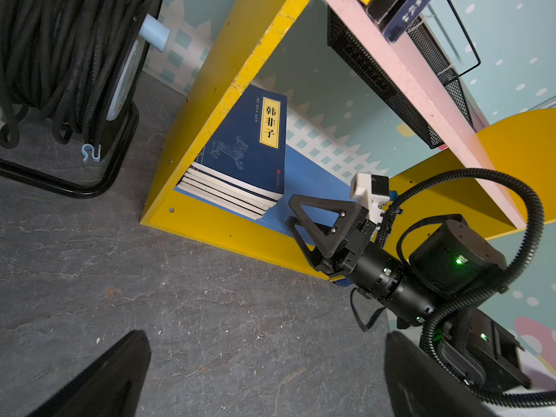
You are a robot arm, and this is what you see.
> With respect to the gripper, is the navy book located on the left or on the right? Reply in plain English.
Left, as far as I can tell.
> With respect to the gripper, is the yellow label at pixel column 270, row 105 located on the left or on the right? Reply in plain English.
Right, as far as I can tell.
> Quick check: fingertips to the yellow label at pixel column 270, row 105, along the approach axis, how far? Reply in plain English.
14.4 in or so.
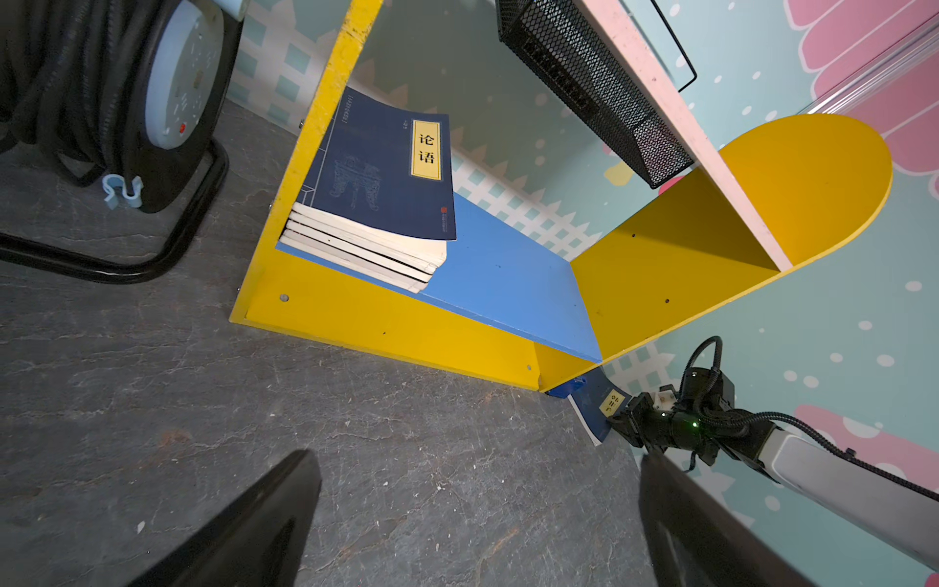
> With respect to the gripper, is the navy book at pixel column 379, row 178 located on the left or on the right? Reply in plain English.
Left, as far as I can tell.
> With respect to the gripper, is the yellow label at pixel column 425, row 143 located on the left or on the right? Reply in plain English.
Left, as far as I can tell.
> Quick check: fingertips to the yellow label at pixel column 425, row 143, along the approach axis, how far? Reply in plain English.
12.6 in or so.
